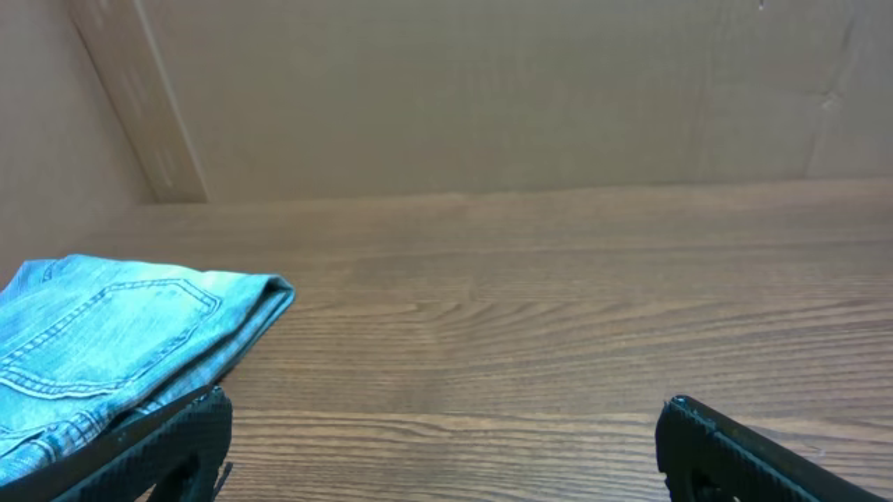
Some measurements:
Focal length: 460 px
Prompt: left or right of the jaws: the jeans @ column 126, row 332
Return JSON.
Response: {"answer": "left"}

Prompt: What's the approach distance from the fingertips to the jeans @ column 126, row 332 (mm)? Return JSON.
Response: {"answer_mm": 221}

